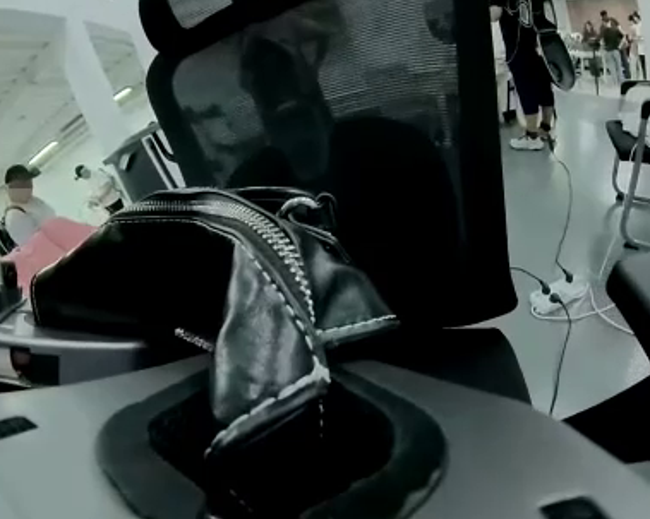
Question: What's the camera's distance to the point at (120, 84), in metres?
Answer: 2.66m

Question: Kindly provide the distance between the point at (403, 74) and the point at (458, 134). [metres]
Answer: 0.09m

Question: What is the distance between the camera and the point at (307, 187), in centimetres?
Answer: 33cm

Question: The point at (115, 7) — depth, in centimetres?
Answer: 136cm

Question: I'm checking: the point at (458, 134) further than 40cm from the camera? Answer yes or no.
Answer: no

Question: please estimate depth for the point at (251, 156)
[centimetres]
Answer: 33cm

